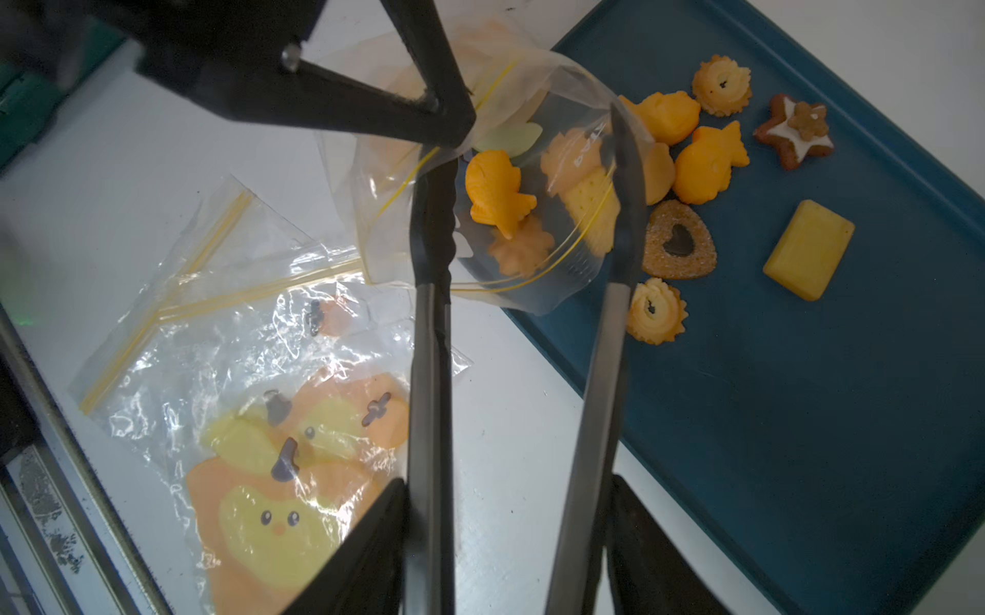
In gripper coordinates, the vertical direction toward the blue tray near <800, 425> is down.
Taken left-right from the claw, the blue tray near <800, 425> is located 18.9 centimeters right.
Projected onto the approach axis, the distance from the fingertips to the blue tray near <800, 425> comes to 10.2 centimeters.
